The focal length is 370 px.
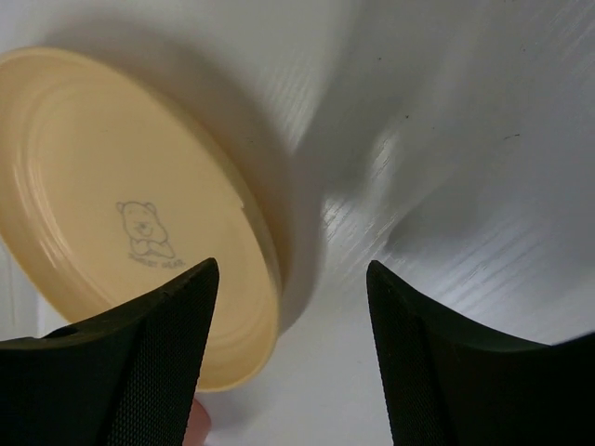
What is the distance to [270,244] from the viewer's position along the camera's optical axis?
0.535 feet

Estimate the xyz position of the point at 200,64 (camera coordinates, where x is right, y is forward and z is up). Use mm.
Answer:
(-44, 150, 64)

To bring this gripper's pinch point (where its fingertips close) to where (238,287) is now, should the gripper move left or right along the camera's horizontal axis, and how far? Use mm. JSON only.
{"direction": "left", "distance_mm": 32}

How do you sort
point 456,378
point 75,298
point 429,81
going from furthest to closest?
point 75,298
point 429,81
point 456,378

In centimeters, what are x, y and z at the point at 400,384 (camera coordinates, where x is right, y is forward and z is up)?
(2.5, 9.6, -4.4)

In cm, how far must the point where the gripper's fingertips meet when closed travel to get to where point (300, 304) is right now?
4.9

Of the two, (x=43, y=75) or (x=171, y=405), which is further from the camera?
(x=43, y=75)

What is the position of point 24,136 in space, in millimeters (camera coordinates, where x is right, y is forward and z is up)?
(-167, 215, 50)

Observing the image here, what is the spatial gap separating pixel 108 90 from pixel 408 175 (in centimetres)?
14.6

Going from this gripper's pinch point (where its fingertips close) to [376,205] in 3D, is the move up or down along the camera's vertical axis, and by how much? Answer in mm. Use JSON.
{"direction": "up", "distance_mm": 25}

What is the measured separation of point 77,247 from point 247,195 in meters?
0.162

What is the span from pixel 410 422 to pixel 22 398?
0.258 ft

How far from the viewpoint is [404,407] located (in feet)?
0.303

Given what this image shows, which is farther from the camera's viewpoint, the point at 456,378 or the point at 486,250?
the point at 486,250

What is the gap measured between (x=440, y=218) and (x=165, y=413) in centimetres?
11.3

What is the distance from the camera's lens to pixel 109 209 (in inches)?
8.53

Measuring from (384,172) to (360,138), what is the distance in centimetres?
1.6

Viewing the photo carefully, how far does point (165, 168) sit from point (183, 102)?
0.126 ft

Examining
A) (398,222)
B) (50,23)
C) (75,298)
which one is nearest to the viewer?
(398,222)

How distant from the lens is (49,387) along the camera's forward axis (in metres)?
0.054

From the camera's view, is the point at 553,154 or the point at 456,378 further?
the point at 553,154

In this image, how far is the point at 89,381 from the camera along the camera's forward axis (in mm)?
62

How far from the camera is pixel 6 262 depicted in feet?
0.968

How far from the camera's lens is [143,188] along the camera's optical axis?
0.196 metres

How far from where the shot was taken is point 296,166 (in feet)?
0.509

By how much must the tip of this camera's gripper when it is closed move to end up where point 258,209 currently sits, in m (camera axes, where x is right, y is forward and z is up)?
(-0.015, 0.014, 0.024)

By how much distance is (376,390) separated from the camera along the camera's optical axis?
0.201 meters
